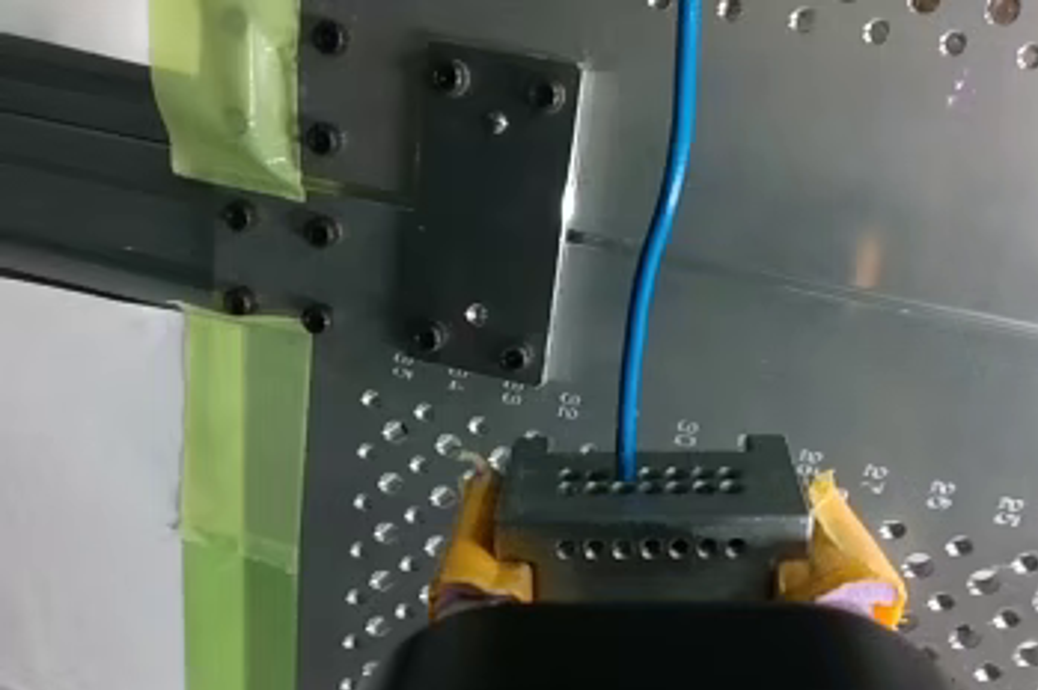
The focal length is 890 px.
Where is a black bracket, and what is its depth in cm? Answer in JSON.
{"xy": [480, 248], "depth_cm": 28.2}
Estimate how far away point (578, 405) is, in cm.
29.4
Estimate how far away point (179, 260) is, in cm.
31.8
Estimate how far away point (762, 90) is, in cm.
25.2
